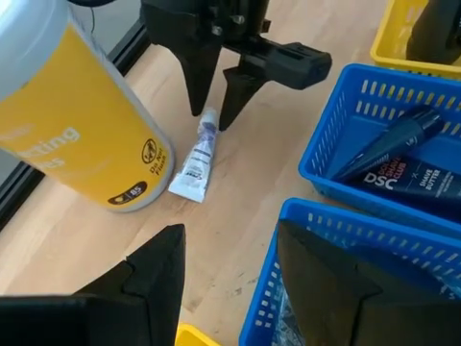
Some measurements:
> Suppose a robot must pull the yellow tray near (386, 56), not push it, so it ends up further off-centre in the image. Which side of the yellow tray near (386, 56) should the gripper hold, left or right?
right
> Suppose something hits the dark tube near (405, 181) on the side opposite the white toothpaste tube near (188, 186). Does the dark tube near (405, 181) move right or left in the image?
left
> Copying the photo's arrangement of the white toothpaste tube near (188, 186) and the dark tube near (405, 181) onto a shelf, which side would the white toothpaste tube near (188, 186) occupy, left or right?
left
